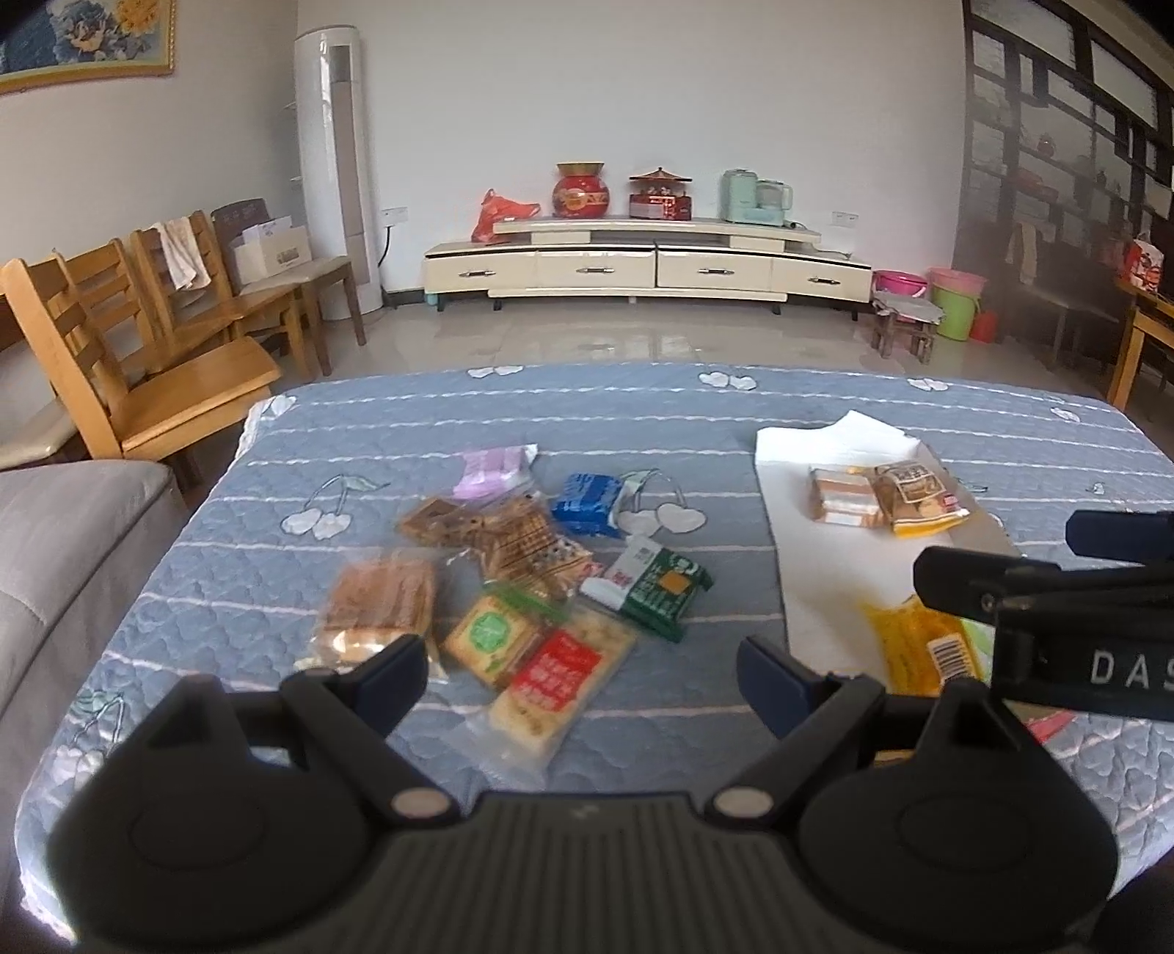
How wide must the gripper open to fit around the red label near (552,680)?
around 2.7 centimetres
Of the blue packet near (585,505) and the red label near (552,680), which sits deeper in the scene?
the blue packet
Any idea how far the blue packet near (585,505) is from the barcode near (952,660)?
around 23.9 centimetres
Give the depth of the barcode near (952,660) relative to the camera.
around 22.0 centimetres
